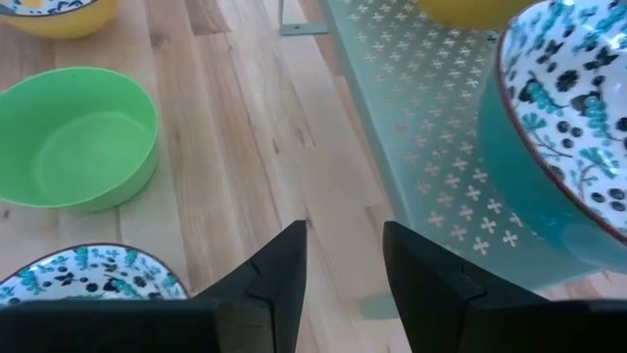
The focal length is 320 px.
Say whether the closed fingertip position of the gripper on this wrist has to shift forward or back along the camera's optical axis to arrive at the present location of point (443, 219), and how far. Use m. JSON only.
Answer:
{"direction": "forward", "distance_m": 0.031}

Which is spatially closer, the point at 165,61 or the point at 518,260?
the point at 518,260

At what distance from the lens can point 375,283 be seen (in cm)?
26.0

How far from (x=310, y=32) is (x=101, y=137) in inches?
9.61

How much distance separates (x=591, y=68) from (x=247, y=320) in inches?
7.31

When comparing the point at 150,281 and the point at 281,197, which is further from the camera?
the point at 281,197

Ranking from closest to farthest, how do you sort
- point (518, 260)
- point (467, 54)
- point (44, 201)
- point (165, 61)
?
point (518, 260) → point (467, 54) → point (44, 201) → point (165, 61)

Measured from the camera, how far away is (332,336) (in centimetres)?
23.9

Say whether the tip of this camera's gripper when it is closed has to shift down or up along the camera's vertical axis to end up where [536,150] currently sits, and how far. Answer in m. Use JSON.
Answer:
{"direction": "up", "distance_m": 0.027}

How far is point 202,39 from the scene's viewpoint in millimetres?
343

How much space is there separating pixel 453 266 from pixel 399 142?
0.091 metres

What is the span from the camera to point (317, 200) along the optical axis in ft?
0.931

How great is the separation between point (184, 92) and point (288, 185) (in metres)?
0.140

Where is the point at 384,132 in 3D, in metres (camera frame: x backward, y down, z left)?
(-0.156, -0.023, -0.034)

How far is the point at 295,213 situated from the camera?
27.6 centimetres

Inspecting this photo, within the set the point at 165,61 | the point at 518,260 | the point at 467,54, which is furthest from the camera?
the point at 165,61

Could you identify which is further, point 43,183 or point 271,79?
point 271,79

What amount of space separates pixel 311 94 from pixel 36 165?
0.246m

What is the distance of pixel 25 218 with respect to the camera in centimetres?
24.2

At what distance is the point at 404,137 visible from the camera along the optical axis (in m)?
0.156

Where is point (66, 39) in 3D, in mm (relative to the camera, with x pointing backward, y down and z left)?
(-317, -141, 248)

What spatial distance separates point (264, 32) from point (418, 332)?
1.172ft

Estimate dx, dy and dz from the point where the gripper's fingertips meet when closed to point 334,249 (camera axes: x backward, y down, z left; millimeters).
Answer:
(-158, 39, -6)

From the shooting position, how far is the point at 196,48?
33.6 cm

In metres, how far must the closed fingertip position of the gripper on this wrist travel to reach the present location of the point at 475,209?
0.072

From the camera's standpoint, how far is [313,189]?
0.944ft

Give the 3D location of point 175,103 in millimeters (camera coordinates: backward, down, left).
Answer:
(-305, -74, 132)
